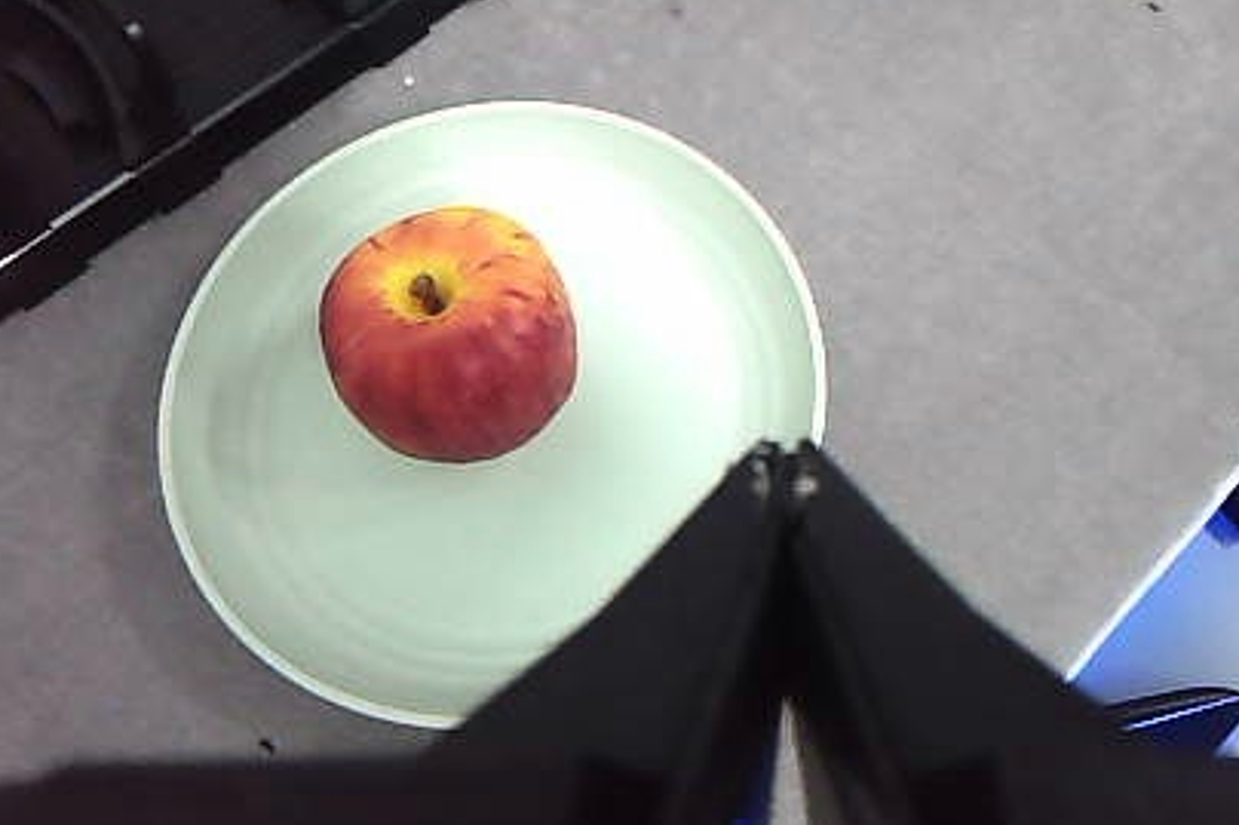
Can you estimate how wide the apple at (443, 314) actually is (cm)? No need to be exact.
7 centimetres
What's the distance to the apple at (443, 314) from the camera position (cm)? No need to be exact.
39 centimetres
